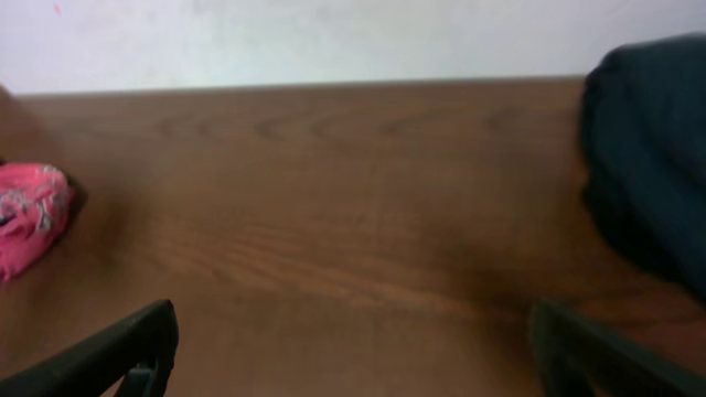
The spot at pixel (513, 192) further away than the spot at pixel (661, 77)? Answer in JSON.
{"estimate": true}
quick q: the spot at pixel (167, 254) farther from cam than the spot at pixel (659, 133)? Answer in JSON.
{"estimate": true}
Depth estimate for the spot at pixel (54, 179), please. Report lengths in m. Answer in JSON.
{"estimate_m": 0.538}
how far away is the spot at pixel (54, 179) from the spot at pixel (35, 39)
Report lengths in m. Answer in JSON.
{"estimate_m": 0.337}
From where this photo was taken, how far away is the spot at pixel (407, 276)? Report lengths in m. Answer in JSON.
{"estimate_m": 0.355}
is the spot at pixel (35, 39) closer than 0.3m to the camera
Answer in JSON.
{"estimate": false}
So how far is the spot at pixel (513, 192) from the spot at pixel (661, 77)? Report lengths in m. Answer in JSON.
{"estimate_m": 0.155}
